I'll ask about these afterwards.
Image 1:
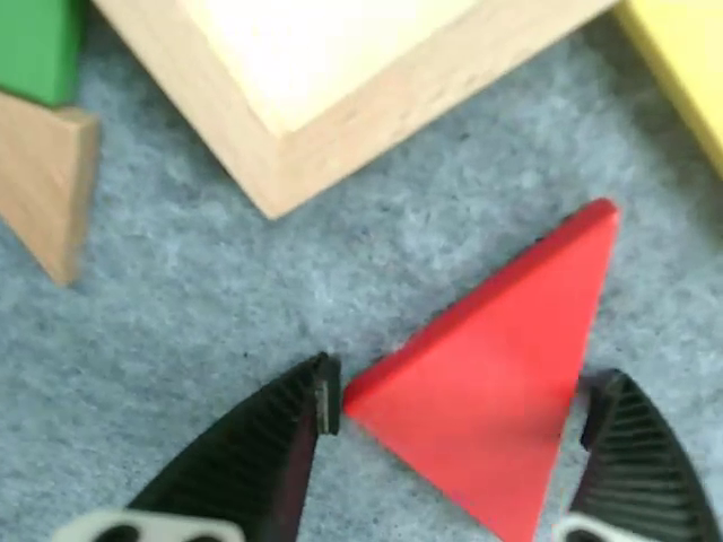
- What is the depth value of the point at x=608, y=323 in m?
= 0.110
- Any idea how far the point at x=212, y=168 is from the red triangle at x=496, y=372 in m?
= 0.069
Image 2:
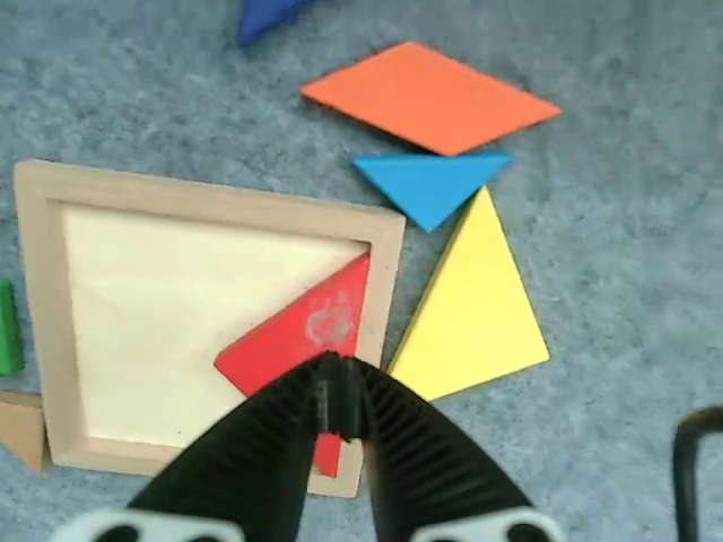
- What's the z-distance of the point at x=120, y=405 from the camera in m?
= 0.199
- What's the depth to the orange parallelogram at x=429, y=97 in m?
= 0.146
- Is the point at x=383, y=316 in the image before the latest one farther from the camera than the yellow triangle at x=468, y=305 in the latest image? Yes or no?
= No.
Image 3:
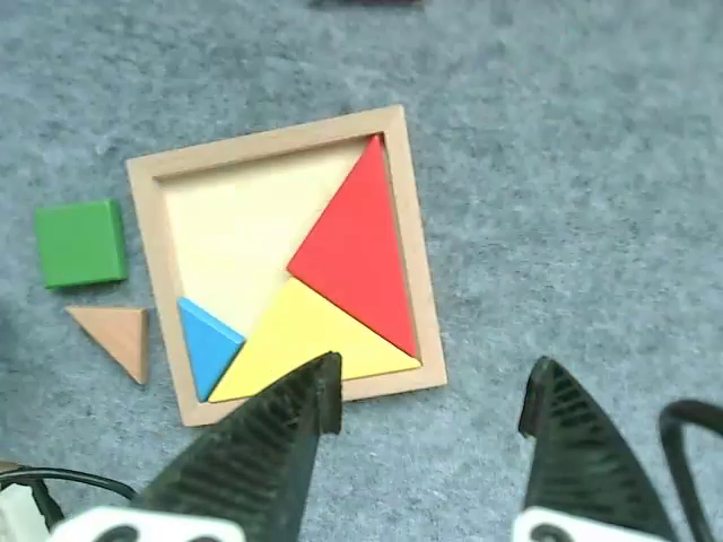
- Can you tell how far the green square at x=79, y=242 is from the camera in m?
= 0.225
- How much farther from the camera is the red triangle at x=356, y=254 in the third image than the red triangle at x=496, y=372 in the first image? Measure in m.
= 0.113
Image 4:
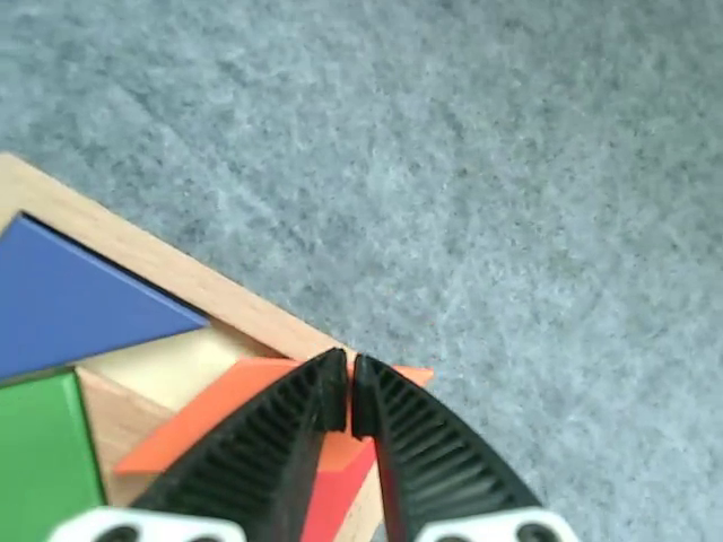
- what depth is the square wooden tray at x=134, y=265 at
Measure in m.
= 0.118
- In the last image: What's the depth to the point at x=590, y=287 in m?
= 0.168
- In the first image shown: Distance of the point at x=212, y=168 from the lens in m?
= 0.096
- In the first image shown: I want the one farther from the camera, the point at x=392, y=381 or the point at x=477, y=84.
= point at x=392, y=381
